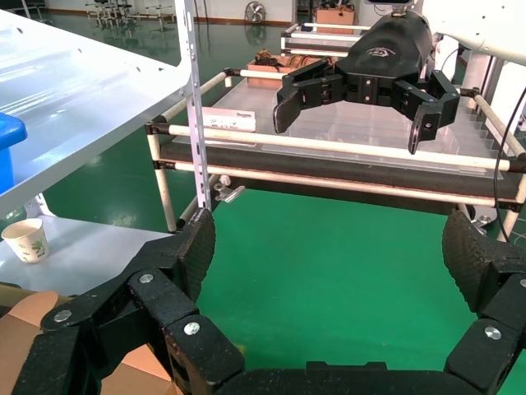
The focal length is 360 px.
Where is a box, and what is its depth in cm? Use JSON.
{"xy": [11, 346], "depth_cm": 41.5}
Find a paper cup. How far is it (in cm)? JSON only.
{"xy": [26, 239], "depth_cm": 76.5}
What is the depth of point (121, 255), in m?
0.83
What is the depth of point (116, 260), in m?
0.81
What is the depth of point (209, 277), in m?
0.61
